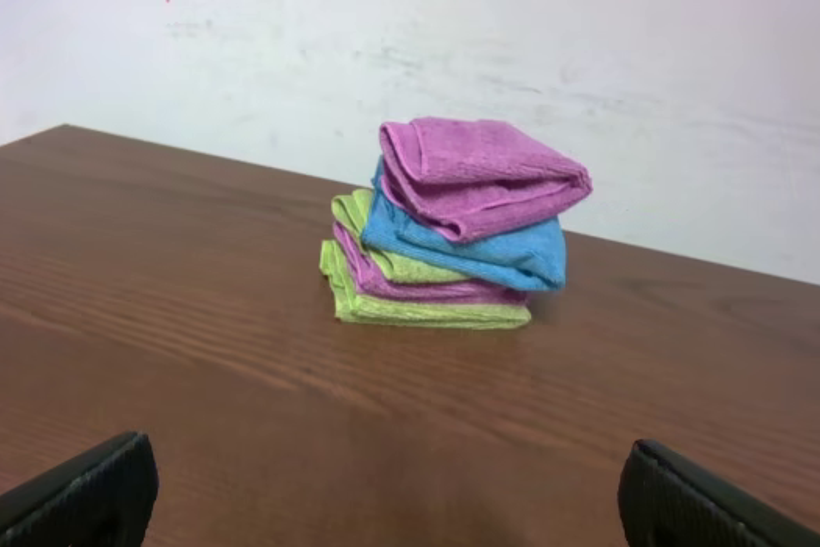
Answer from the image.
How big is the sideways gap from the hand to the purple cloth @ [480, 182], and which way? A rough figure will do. For the purple cloth @ [480, 182]: 69 mm to the right.
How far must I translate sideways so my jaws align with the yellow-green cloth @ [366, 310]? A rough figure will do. 15 mm to the left to line up with the yellow-green cloth @ [366, 310].
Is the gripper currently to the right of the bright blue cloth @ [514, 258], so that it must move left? nope
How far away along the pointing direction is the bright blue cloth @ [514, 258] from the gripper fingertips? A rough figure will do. Roughly 268 mm ahead of the tips.
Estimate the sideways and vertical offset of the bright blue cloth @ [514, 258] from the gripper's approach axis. The in-plane displacement from the gripper axis to the bright blue cloth @ [514, 258] amounts to 94 mm to the right and 74 mm down.
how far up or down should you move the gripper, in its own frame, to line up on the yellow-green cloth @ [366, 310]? The gripper's vertical error to the yellow-green cloth @ [366, 310], expressed in its own frame, is 118 mm down.
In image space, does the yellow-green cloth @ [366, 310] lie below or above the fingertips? The yellow-green cloth @ [366, 310] appears above the fingertips in the frame.
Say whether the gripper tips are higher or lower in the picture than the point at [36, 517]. The gripper tips are higher in the picture.
